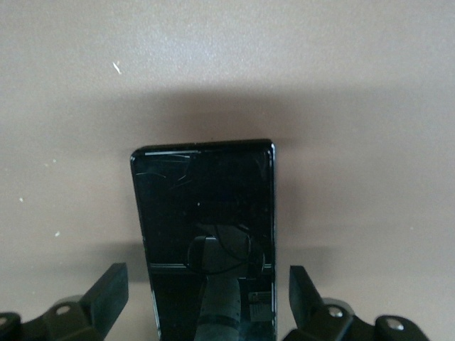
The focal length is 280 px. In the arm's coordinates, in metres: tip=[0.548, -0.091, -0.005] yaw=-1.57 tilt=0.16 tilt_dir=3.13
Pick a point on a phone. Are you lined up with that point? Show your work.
Phone: pixel (206, 195)
Where the gripper would land: (211, 271)
Error right in the image ≈ 0.000 m
Error up in the image ≈ 0.054 m
Image right, in the arm's axes = (cos(yaw), sin(yaw)) = (cos(-1.57), sin(-1.57)) = (0.001, -1.000)
Image up, in the arm's axes = (-sin(yaw), cos(yaw)) = (1.000, 0.001)
Move = error right × image right + error up × image up = 0.000 × (0.001, -1.000) + 0.054 × (1.000, 0.001) = (0.054, 0.000) m
Target = tip + move = (0.548, -0.091) + (0.054, 0.000) = (0.602, -0.091) m
Distance to move = √(0.054² + 0.000²) = 0.054 m
Lined up (within 0.02 m)? 0.054 ≥ 0.02, so no
